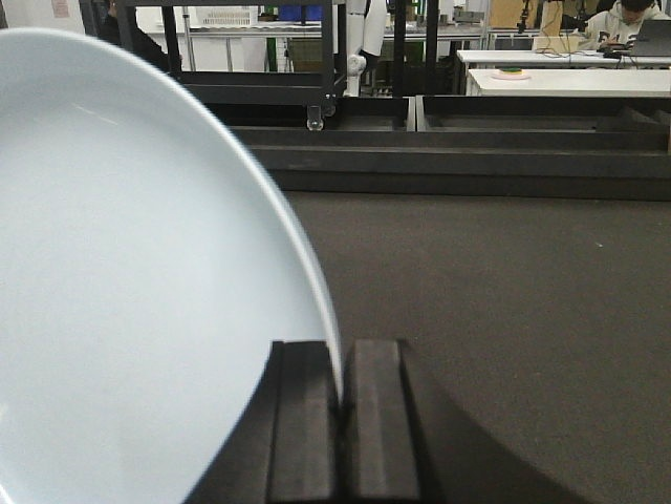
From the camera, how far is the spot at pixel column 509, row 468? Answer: 2.7 inches
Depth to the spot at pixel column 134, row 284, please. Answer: 5.8 inches
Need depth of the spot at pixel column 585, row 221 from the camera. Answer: 33.0 inches
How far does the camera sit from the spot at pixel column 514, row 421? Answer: 18.3 inches
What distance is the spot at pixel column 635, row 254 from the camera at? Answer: 28.8 inches
